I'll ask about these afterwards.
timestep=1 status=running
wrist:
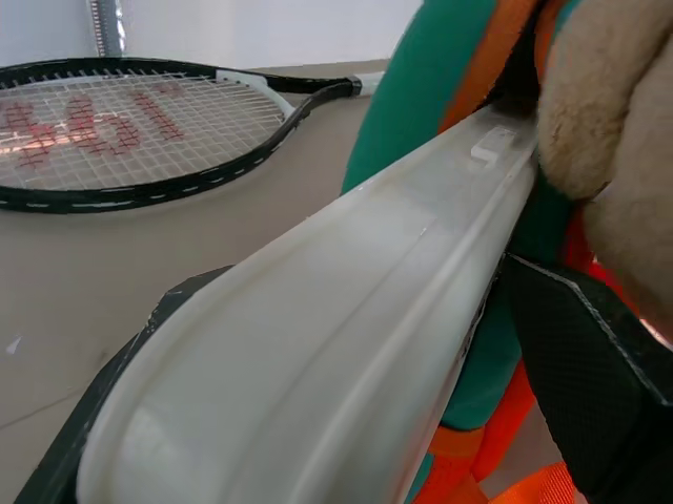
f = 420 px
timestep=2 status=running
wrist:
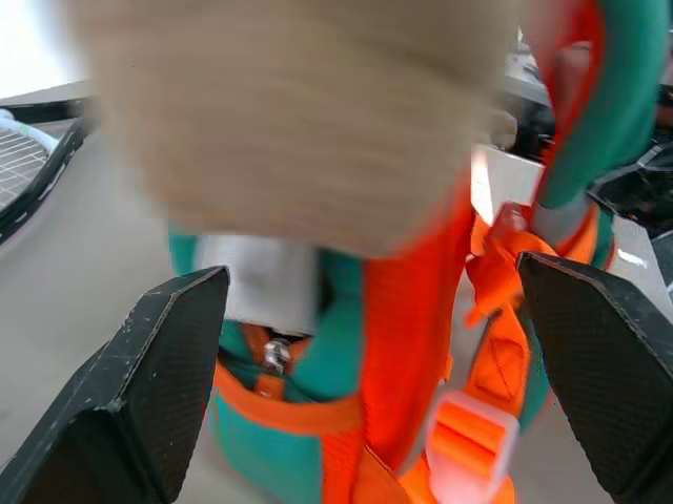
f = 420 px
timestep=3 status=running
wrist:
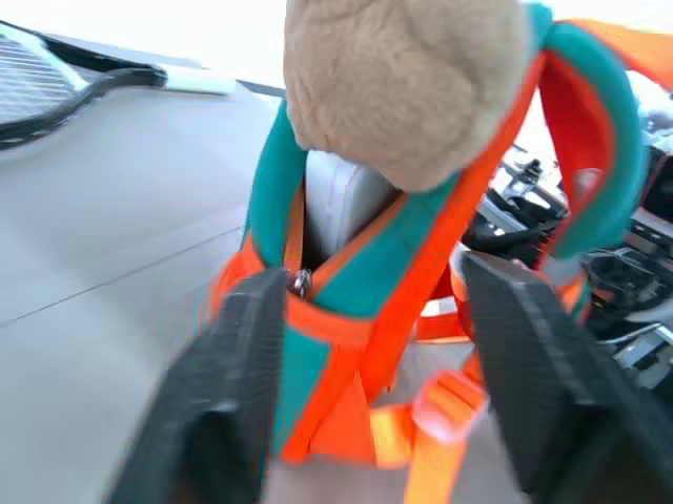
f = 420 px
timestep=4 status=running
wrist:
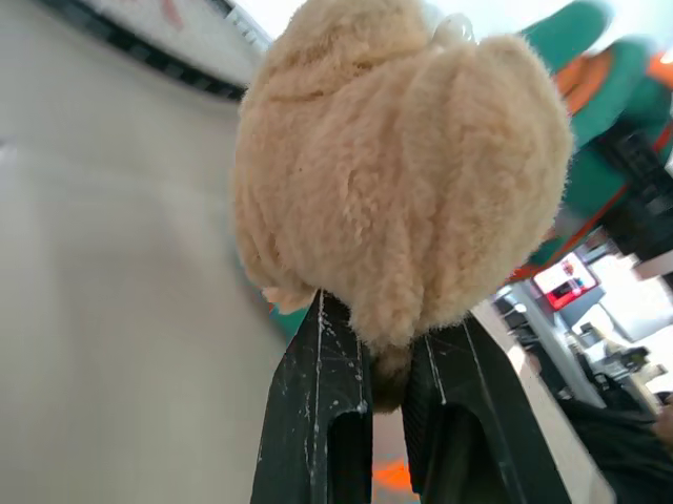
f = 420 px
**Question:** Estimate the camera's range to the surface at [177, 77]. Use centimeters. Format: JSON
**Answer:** {"value_cm": 34.6}

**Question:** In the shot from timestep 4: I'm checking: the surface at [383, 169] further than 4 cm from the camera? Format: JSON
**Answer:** {"value": true}

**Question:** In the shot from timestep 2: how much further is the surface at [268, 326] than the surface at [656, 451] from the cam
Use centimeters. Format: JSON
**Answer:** {"value_cm": 6.4}

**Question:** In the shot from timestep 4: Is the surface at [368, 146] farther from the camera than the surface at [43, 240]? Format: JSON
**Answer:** {"value": false}

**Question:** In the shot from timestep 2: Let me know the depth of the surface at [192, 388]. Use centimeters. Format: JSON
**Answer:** {"value_cm": 7.7}

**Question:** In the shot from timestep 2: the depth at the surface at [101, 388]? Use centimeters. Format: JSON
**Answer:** {"value_cm": 5.8}

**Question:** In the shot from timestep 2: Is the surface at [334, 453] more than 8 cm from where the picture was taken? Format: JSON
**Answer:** {"value": true}

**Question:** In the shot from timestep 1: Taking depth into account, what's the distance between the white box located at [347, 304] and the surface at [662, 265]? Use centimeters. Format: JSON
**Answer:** {"value_cm": 6.1}

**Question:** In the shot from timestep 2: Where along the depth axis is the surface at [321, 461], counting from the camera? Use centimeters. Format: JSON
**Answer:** {"value_cm": 14.1}

